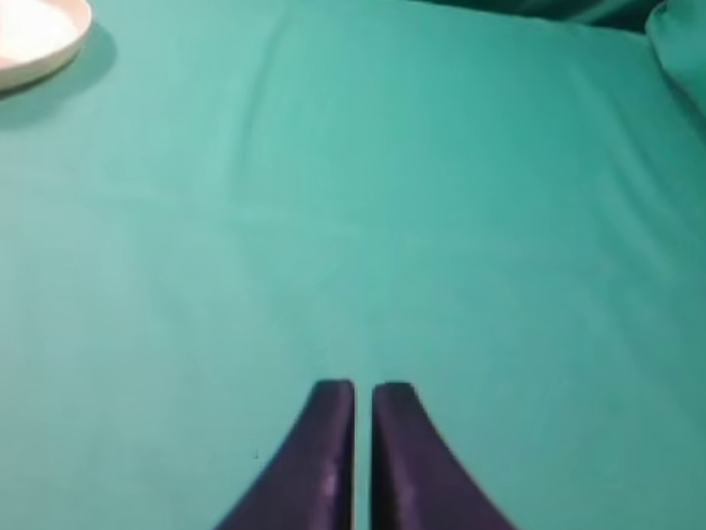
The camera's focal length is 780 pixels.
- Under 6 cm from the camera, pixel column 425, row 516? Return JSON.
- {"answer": false}
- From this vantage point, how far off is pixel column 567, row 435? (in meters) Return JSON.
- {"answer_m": 0.329}
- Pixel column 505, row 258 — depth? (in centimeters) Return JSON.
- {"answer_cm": 41.4}
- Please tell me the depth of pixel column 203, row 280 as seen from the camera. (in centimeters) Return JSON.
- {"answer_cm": 37.7}
